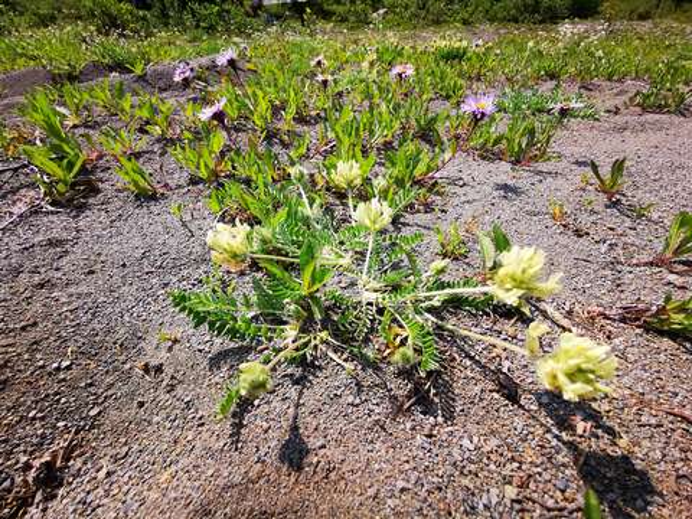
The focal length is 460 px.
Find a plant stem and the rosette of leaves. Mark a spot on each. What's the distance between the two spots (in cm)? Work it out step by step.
Plant stem: pixel (476, 336), depth ≈ 20.4 cm
Rosette of leaves: pixel (362, 293), depth ≈ 24.1 cm
Gap in the image plane ≈ 5.2 cm
Depth gap = 24.1 - 20.4 = 3.7 cm
Distance = √(gap in the image plane² + depth gap²) = √(5.2² + 3.7²) = 6.4 cm
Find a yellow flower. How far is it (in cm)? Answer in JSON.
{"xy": [577, 368], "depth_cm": 16.6}
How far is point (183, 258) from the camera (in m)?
0.286
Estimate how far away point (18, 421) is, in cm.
19.9
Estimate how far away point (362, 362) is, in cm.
22.1
